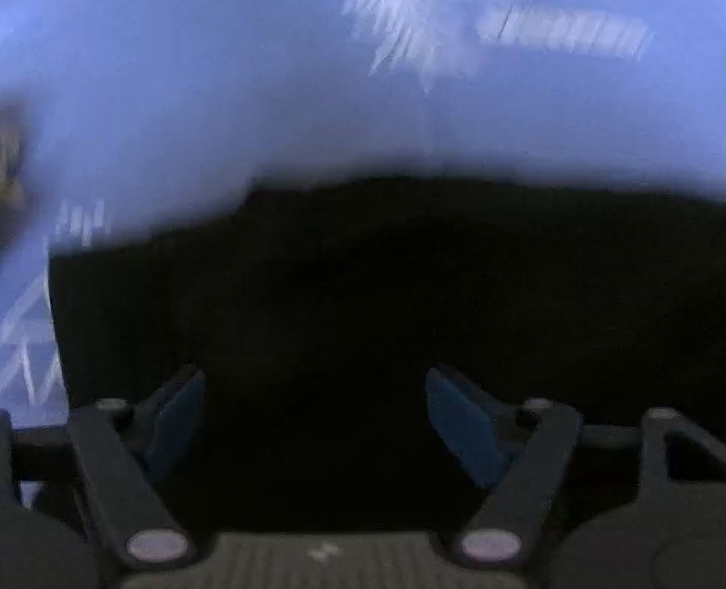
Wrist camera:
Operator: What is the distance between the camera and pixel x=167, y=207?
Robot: 25.8 centimeters
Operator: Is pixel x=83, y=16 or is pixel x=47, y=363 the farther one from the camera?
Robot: Pixel x=83, y=16
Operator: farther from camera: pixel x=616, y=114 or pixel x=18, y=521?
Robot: Pixel x=616, y=114
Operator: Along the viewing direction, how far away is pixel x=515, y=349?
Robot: 19.4 centimeters
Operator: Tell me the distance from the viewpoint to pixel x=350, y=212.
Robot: 21.1 centimeters
